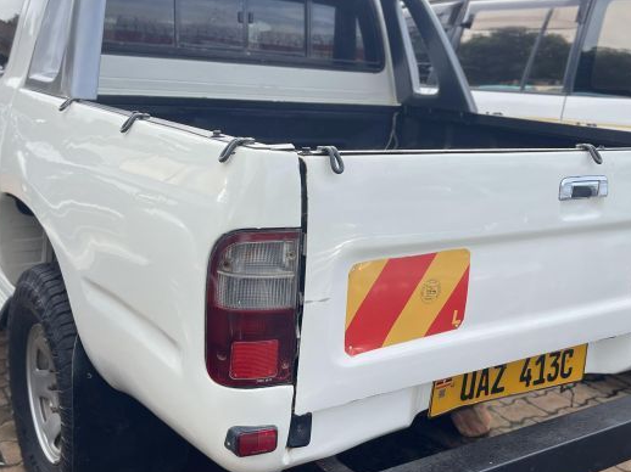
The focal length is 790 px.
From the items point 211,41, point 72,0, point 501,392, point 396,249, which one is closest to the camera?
point 396,249

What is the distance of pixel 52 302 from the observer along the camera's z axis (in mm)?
2417

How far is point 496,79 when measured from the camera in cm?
549

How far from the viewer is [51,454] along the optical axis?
104 inches

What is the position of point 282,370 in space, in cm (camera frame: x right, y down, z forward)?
(-7, 29, 170)

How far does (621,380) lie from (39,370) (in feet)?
9.62

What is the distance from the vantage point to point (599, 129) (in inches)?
116

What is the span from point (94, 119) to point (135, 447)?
3.18 ft

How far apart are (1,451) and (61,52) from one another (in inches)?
61.2

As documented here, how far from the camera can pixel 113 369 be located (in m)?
2.10

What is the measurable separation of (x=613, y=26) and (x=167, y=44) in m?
2.84

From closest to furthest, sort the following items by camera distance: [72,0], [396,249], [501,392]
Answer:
[396,249]
[501,392]
[72,0]

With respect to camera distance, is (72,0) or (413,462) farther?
(72,0)

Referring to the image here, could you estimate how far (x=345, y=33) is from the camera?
3.71 m

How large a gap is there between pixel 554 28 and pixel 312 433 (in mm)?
4023

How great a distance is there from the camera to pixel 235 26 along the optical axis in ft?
11.0

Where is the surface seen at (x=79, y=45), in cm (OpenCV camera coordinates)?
(-77, -62, 258)

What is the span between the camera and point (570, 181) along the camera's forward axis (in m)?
2.08

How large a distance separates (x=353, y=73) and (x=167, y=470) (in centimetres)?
207

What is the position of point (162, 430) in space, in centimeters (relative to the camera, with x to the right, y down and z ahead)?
(-46, 59, 238)

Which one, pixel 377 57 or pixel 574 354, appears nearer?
pixel 574 354

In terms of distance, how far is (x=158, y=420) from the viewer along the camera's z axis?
237 cm

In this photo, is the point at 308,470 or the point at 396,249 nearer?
the point at 396,249
